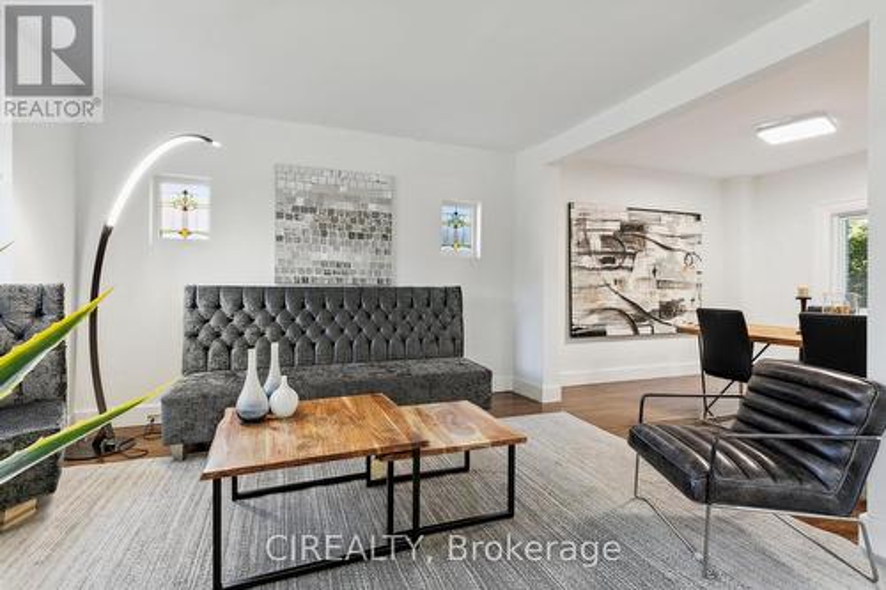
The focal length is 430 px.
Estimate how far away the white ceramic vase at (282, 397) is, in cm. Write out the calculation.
Edge pixels: (284, 375), (284, 418)
Real span ≈ 21.6 cm
Span in pixels = 418 - 375 = 43 px
Depth = focal length × real span / span in pixels = 430 × 21.6 / 43 = 216.0 cm
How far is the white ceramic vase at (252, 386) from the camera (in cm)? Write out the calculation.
Edge pixels: (248, 349), (261, 420)
Real span ≈ 34.8 cm
Span in pixels = √((261 - 248)² + (420 - 349)²) = 72 px
Depth = focal length × real span / span in pixels = 430 × 34.8 / 72 = 207.8 cm
